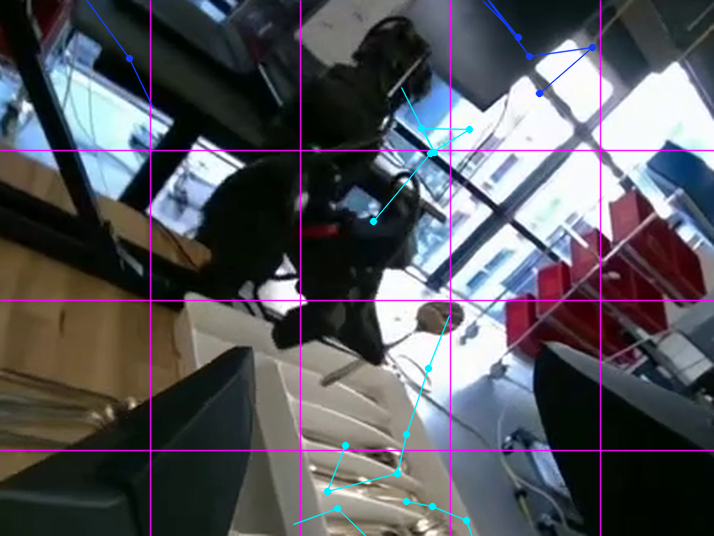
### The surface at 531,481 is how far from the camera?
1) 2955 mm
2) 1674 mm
1

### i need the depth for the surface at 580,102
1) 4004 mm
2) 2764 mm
1

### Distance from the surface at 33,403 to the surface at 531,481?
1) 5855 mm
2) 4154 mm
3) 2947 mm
3

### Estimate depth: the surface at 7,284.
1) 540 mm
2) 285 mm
1

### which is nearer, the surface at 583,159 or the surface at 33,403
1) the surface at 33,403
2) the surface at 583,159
1

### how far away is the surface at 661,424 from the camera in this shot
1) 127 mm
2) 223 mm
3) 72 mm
3

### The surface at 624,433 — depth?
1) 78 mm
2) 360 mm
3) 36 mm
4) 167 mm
1

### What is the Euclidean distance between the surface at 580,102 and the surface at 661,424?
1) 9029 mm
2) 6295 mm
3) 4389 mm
3

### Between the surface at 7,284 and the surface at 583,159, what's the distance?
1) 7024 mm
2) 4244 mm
2

